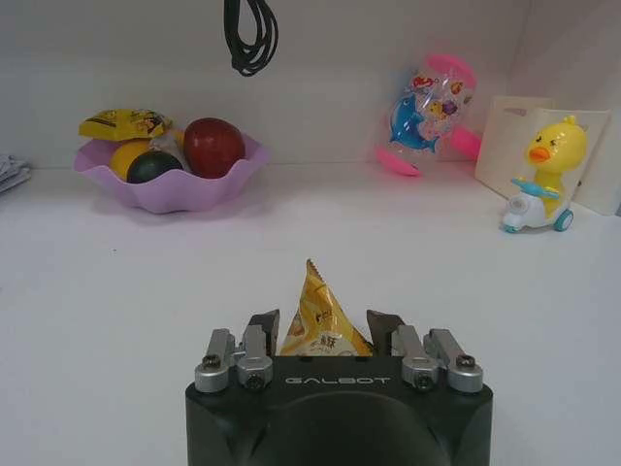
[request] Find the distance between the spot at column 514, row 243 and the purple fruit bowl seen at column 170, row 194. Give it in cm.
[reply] 36.2 centimetres
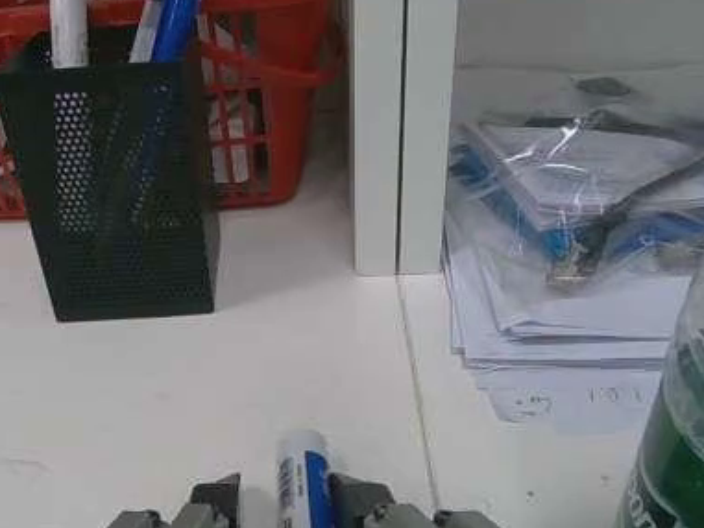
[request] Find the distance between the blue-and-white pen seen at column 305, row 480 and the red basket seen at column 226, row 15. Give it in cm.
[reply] 22.8 centimetres
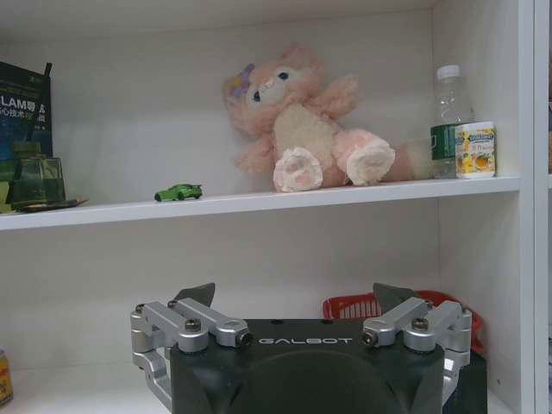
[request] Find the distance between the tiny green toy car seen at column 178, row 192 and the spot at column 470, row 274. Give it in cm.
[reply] 50.7 centimetres
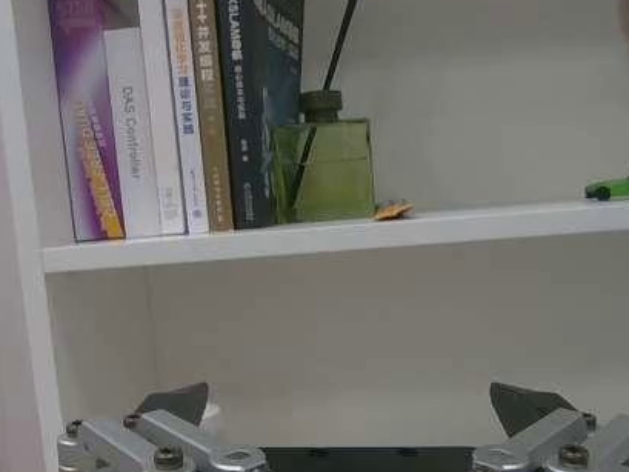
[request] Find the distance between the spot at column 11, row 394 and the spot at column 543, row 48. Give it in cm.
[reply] 72.3 centimetres
